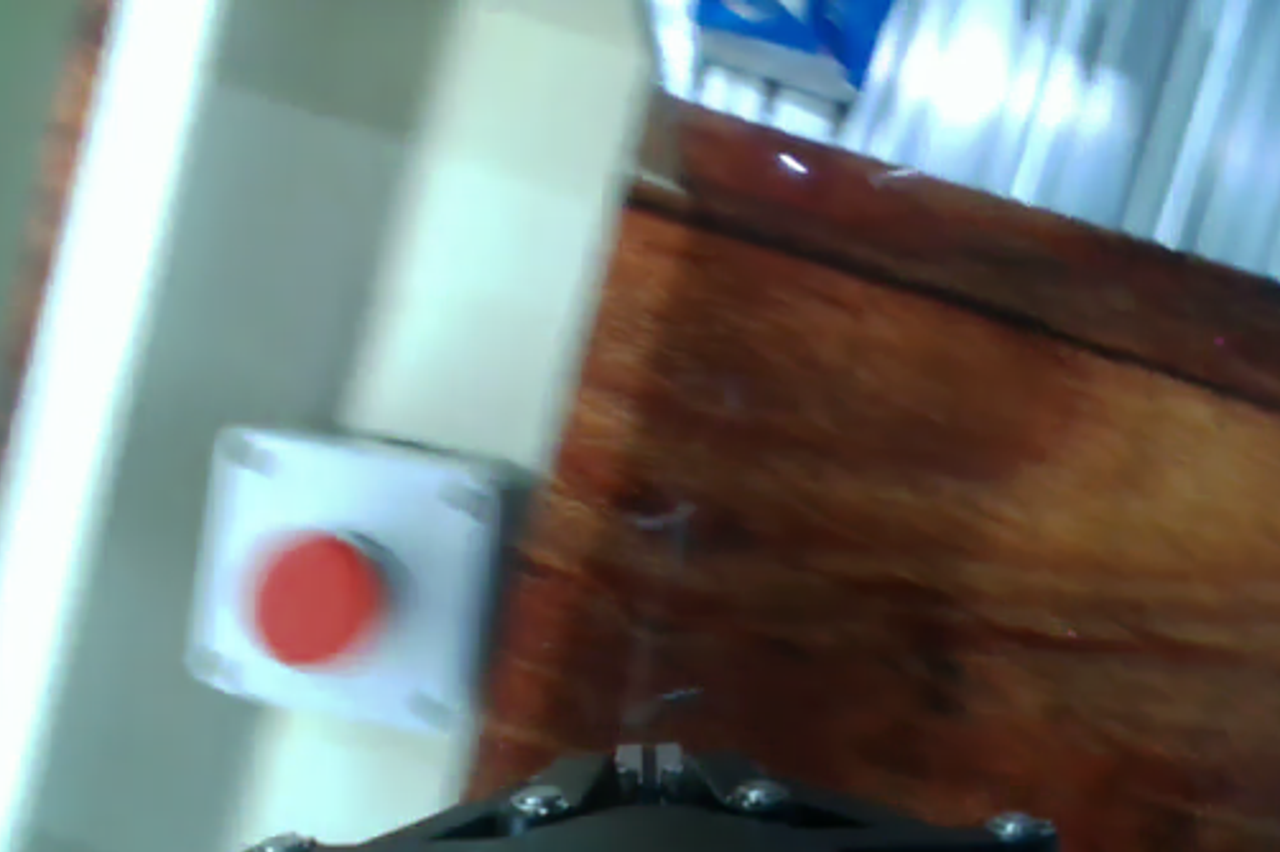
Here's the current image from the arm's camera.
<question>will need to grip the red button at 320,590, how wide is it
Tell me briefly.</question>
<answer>I'd say 0.032 m.</answer>
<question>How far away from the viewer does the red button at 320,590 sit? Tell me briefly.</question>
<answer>I'd estimate 0.283 m.</answer>
